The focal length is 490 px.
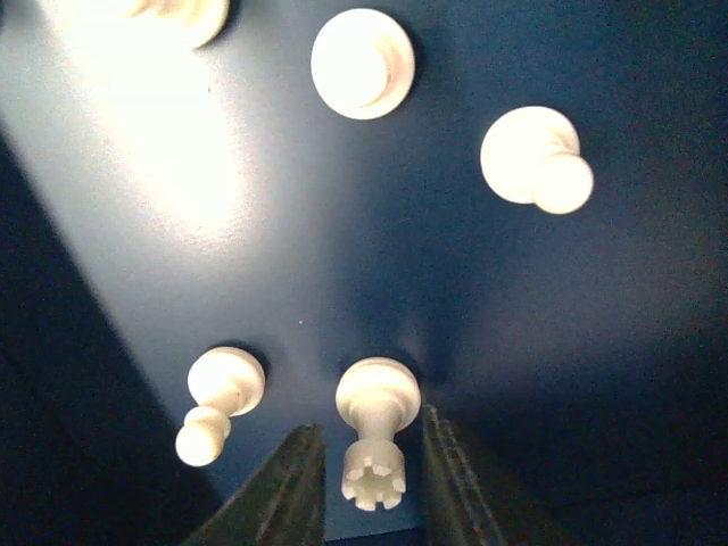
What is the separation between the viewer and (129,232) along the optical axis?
0.309 ft

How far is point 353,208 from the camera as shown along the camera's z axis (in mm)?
90

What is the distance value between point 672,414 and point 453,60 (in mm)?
89

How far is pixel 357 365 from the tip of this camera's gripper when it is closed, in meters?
0.018

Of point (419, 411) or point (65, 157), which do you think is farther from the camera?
point (419, 411)

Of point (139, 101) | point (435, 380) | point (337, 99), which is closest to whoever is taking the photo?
point (337, 99)

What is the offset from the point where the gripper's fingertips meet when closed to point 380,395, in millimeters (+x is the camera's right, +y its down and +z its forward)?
(-1, -10, 3)

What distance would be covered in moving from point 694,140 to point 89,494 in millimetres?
149

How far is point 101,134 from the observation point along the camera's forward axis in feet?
0.283

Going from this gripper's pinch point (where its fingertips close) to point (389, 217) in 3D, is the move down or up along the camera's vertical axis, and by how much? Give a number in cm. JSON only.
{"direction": "up", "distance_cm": 4.5}

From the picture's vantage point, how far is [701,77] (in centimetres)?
7.7

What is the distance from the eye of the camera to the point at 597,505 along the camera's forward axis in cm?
11.6

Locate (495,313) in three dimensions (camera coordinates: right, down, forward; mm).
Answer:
(26, 8, 97)

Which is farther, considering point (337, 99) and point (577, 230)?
point (577, 230)

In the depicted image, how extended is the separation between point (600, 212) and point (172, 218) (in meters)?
0.079

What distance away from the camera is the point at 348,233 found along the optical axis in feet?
0.301

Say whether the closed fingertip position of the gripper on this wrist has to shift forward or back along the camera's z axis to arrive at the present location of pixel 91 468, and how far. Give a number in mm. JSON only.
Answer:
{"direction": "forward", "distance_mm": 26}

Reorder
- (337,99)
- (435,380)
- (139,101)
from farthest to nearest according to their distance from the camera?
(435,380) → (139,101) → (337,99)

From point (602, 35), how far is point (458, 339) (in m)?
0.059

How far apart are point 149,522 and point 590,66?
0.144m

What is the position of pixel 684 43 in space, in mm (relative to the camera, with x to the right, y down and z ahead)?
(50, -36, 75)

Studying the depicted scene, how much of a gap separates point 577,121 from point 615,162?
0.034ft

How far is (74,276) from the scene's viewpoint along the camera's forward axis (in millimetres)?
99

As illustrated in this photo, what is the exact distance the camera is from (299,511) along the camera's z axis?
0.061 m

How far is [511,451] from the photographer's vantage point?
4.42 inches

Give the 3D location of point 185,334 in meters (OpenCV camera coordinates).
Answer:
(-0.038, 0.013, 0.104)
